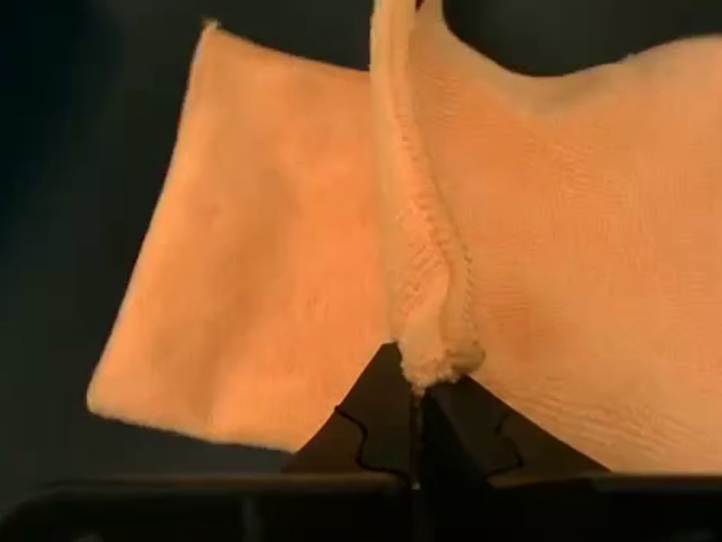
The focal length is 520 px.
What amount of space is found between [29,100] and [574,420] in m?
0.257

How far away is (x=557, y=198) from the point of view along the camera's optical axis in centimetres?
18.1

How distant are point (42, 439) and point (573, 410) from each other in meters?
0.181

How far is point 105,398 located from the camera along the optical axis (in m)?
0.179

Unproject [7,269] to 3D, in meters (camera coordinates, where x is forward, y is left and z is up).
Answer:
(0.206, 0.141, 0.001)

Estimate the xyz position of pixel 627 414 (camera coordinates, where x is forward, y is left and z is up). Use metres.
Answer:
(0.157, -0.082, -0.044)

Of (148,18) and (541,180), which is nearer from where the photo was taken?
(541,180)

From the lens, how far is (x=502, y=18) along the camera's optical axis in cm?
21.7

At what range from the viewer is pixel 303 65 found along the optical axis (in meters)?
0.210

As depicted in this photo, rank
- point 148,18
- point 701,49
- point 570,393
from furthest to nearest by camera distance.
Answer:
point 148,18 → point 701,49 → point 570,393

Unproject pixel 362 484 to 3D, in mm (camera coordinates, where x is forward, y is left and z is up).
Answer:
(35, 0, -14)

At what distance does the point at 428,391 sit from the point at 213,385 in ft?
0.378

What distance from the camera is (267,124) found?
0.203 m

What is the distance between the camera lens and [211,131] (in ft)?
0.669

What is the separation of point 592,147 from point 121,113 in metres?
0.191

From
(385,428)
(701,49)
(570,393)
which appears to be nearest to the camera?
(385,428)

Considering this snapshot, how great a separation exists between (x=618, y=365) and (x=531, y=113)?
0.093 metres

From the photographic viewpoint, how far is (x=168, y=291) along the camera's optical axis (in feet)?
0.609

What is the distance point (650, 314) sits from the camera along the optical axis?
169mm

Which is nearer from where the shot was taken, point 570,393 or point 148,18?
point 570,393

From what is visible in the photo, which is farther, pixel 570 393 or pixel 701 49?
pixel 701 49

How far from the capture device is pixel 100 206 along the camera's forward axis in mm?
210

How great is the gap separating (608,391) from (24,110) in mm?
261
